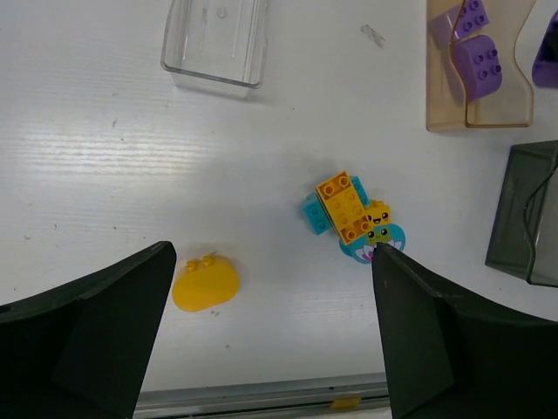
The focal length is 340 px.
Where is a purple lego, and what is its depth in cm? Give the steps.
Location: (475, 54)
Edges: (469, 39), (489, 93)
Size in pixels = √((489 − 469)² + (93 − 39)²) = 58 px
Actual size ≈ 6.1 cm
Depth = focal length × actual size ÷ size in pixels = 340 × 6.1 ÷ 58 = 35.8 cm
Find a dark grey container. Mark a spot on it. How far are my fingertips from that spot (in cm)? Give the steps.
Where the fingertips would meet: at (265, 251), depth ≈ 14.9 cm
Dark grey container: at (524, 240), depth ≈ 38.3 cm
Ahead = object depth − fingertip depth = 38.3 − 14.9 = 23.4 cm
Right of the fingertips ≈ 28.4 cm
Down from the fingertips ≈ 1.5 cm
Distance = √(ahead² + right² + down²) = √(23.4² + 28.4² + 1.5²) = 36.8 cm
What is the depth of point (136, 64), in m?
0.315
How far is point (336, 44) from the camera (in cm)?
35.4
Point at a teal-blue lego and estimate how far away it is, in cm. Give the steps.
Location: (312, 209)
Edges: (307, 198), (323, 231)
Size in pixels = √((323 − 307)² + (231 − 198)²) = 37 px
Actual size ≈ 3.6 cm
Depth = focal length × actual size ÷ size in pixels = 340 × 3.6 ÷ 37 = 33.1 cm
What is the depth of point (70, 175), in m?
0.314
